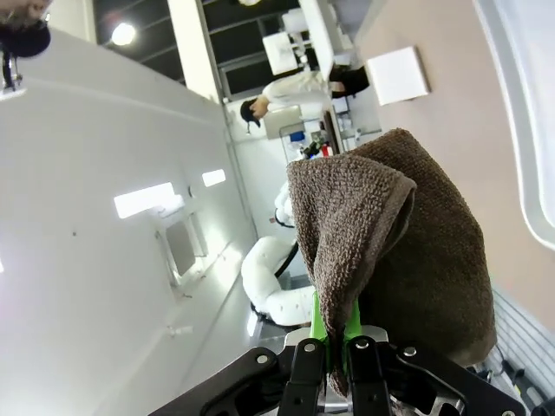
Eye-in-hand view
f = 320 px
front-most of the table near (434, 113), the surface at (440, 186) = The surface at (440, 186)
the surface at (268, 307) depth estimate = 39 inches
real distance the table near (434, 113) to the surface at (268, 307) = 29 inches
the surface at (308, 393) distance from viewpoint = 3 inches
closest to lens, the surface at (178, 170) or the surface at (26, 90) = The surface at (26, 90)
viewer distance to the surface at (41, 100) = 62 inches
